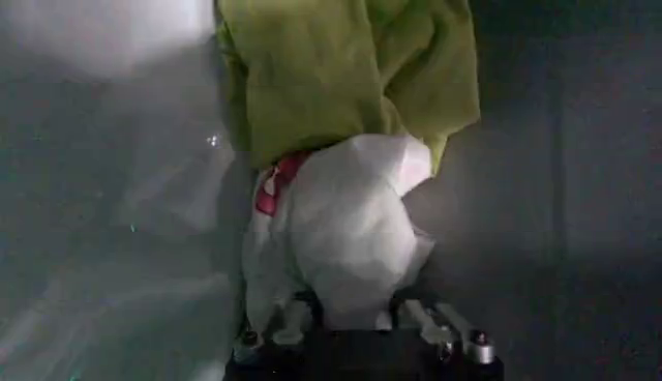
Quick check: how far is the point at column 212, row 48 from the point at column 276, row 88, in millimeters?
about 56 millimetres

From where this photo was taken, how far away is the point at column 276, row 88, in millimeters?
about 201 millimetres

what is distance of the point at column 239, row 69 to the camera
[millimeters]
about 220 millimetres

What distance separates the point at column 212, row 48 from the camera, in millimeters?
about 217 millimetres

